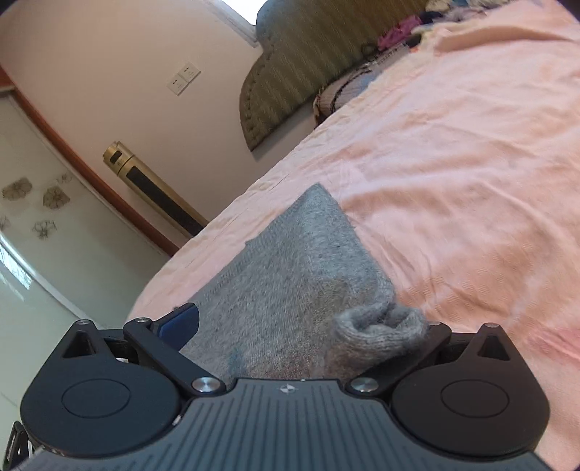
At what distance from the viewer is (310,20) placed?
98.7 centimetres

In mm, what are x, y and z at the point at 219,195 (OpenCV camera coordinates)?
(-374, -266, 1410)

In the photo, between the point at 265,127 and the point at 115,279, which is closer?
the point at 115,279

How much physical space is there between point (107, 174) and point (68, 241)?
0.53m

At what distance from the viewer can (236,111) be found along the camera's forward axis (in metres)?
1.22

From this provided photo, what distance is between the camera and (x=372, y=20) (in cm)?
99.7

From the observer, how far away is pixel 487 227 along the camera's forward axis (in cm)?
11.8

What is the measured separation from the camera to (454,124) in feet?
0.64

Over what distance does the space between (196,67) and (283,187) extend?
1.14m

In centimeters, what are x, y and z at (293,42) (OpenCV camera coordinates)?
(2.2, -97.8, 104.3)

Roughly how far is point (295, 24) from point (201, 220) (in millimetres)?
1095

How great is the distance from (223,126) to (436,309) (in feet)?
4.44

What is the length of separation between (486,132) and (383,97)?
0.927 feet

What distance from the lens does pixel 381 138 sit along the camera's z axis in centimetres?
28.7

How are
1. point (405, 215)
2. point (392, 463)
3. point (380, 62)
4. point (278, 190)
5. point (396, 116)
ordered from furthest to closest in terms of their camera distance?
point (380, 62) → point (278, 190) → point (396, 116) → point (405, 215) → point (392, 463)

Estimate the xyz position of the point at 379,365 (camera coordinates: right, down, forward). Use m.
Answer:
(0.025, 0.034, 0.067)

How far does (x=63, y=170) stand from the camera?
1.11 meters

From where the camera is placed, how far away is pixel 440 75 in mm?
287

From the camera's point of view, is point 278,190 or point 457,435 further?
point 278,190

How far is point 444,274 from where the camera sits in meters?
0.12

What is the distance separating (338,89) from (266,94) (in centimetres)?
41.4

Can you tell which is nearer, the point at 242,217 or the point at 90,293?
the point at 242,217

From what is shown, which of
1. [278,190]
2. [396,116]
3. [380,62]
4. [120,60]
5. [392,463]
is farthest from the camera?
[120,60]
